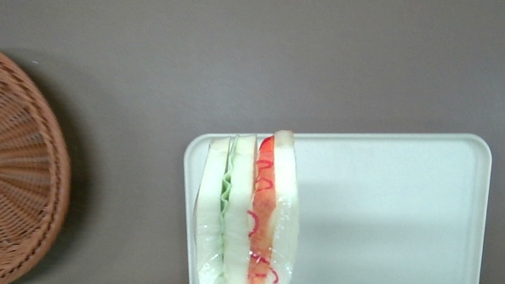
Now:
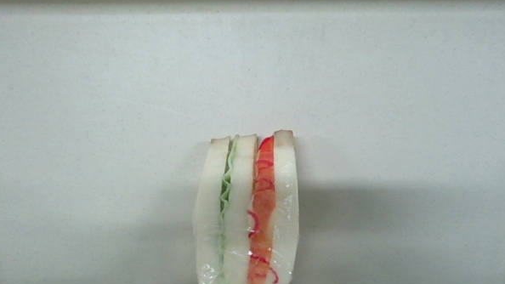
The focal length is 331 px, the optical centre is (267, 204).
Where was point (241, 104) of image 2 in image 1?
[332, 181]
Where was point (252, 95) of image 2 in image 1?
[337, 177]
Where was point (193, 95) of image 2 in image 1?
[309, 176]
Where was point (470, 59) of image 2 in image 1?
[442, 161]
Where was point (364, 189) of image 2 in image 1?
[391, 222]
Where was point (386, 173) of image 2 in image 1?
[402, 215]
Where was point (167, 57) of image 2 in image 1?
[299, 159]
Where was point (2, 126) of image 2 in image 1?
hidden
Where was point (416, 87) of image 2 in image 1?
[416, 174]
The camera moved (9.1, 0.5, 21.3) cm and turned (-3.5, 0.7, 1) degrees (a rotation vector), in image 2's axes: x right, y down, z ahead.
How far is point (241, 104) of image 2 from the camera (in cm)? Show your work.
Same point in image 1: (332, 181)
Lens distortion: small
Corrected for the turn = (332, 181) rotated by (3.5, -0.7, -1) degrees = (328, 160)
Disparity in x = 328 - 241 = 87 px
Pixels from centre = 328 - 267 = 61 px
Depth = (focal length · move right - pixels from centre · move ahead) / disparity = (331 · 9.1 - 61 · 21.3) / 87 = (3012.1 - 1299.3) / 87 = 1712.8 / 87 = 19.7 cm
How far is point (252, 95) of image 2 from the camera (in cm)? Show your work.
Same point in image 1: (337, 177)
Lens distortion: small
Corrected for the turn = (337, 177) rotated by (3.5, -0.7, -1) degrees = (333, 155)
Disparity in x = 333 - 252 = 81 px
Pixels from centre = 333 - 267 = 66 px
Depth = (focal length · move right - pixels from centre · move ahead) / disparity = (331 · 9.1 - 66 · 21.3) / 81 = (3012.1 - 1405.8) / 81 = 1606.3 / 81 = 19.8 cm
